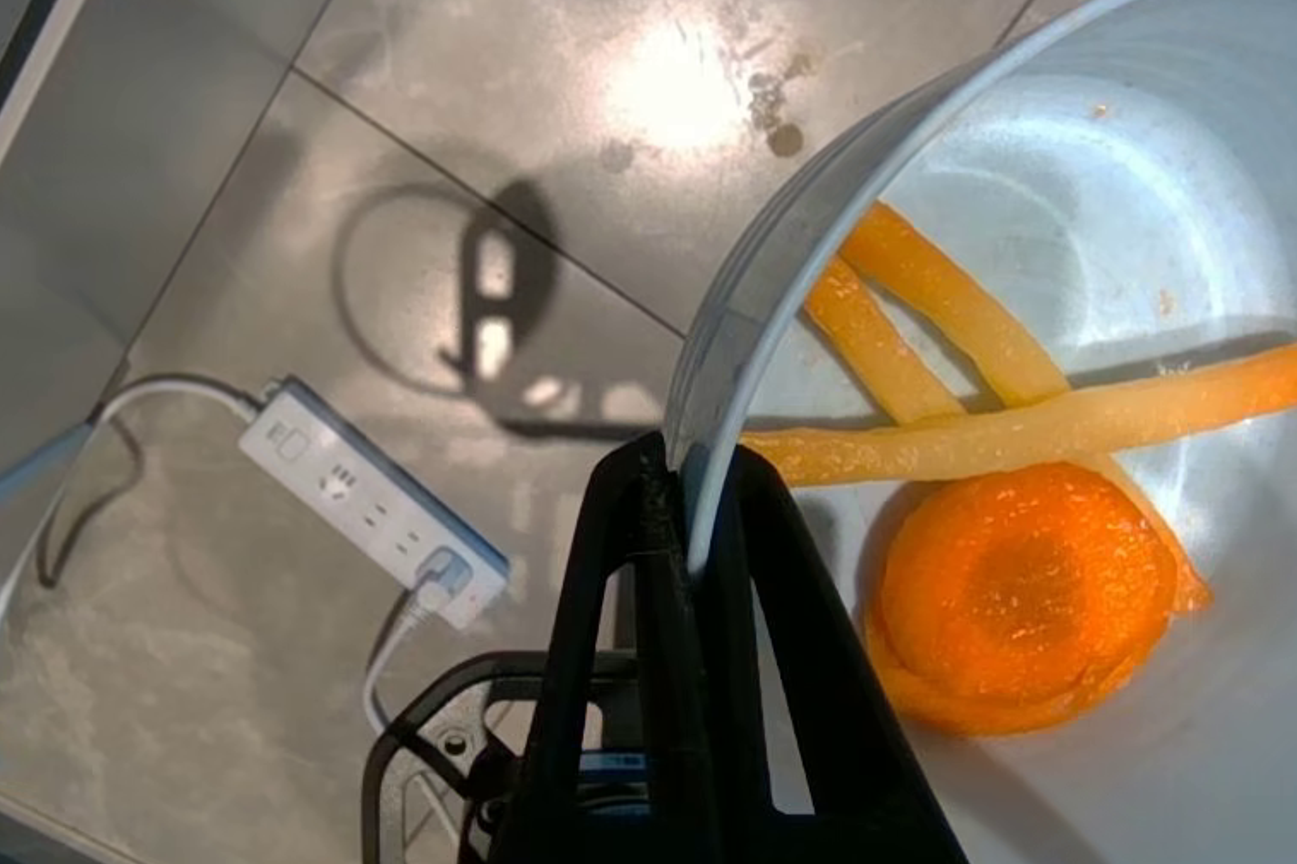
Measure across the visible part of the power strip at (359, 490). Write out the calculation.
True span ≈ 20.9 cm
Opposite edges: (263, 409), (489, 601)
Apparent span = √((489 - 263)² + (601 - 409)²) = 297 px
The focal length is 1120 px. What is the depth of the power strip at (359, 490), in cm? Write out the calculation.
Distance = focal length × true span / apparent span = 1120 × 20.9 / 297 = 78.8 cm
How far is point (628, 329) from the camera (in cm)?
78.9
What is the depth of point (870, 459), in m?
0.189
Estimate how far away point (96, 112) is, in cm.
39.0
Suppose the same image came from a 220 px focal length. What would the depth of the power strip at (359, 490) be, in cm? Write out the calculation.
Distance = focal length × true span / apparent span = 220 × 20.9 / 297 = 15.5 cm
